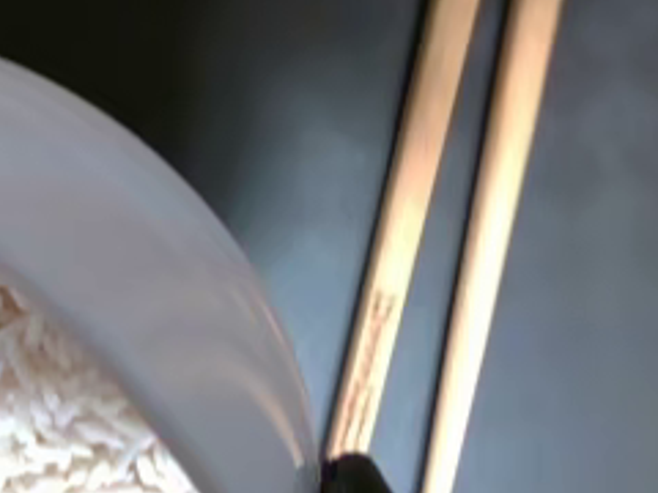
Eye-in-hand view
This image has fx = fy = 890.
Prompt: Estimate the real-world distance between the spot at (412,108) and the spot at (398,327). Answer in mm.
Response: It's about 42 mm.

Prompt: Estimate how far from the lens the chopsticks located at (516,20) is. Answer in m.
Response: Roughly 0.142 m from the viewpoint.

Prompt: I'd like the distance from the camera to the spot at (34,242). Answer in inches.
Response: Approximately 2.7 in.

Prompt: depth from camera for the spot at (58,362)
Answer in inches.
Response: Maybe 5.0 in.

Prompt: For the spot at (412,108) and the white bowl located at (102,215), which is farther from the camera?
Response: Looks like the spot at (412,108).

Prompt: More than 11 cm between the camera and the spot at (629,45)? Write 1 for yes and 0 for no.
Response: 1

